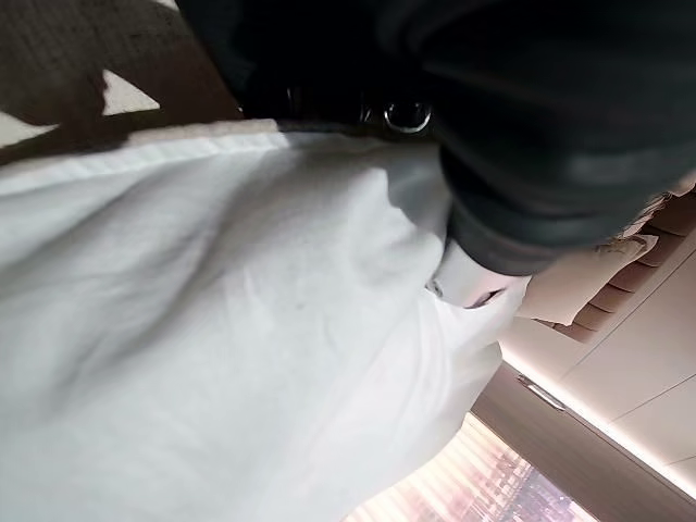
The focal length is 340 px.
[request] What is the depth value of point (624,165) (inches)? Answer in a sentence.
[reply] Judging by eye, point (624,165) is 2.5 inches from the camera.
[request] What is the depth value of point (591,149) (inches)? Answer in a sentence.
[reply] Judging by eye, point (591,149) is 2.5 inches from the camera.
[request] What is the depth value of point (667,119) (inches)? Answer in a sentence.
[reply] Judging by eye, point (667,119) is 2.4 inches from the camera.
[request] What is the depth value of point (611,73) (inches)? Answer in a sentence.
[reply] Judging by eye, point (611,73) is 2.2 inches from the camera.
[request] What is the depth value of point (591,133) (inches)? Answer in a sentence.
[reply] Judging by eye, point (591,133) is 2.4 inches from the camera.
[request] What is the depth value of point (538,107) (inches)? Answer in a sentence.
[reply] Judging by eye, point (538,107) is 2.4 inches from the camera.
[request] Give the 3D distance separating point (667,119) and point (611,73). In inches, please. Answer in a sentence.
[reply] In the real scene, point (667,119) and point (611,73) are separated by 0.6 inches, point to point.
